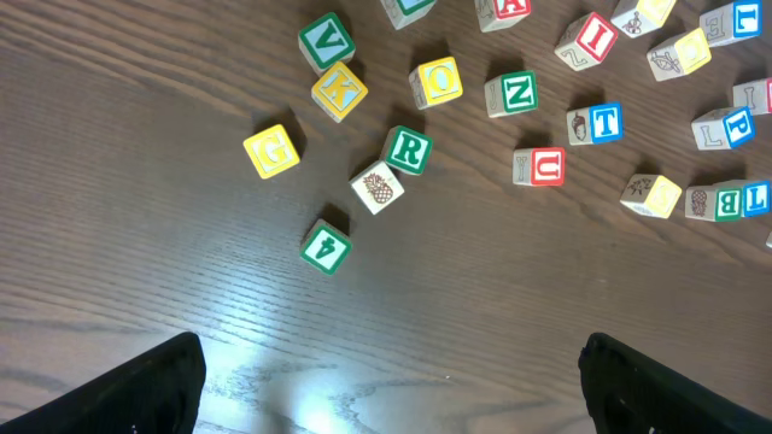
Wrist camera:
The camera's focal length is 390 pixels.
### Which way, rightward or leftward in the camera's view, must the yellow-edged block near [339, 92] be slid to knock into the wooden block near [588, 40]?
Rightward

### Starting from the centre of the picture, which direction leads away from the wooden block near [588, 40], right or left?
Left

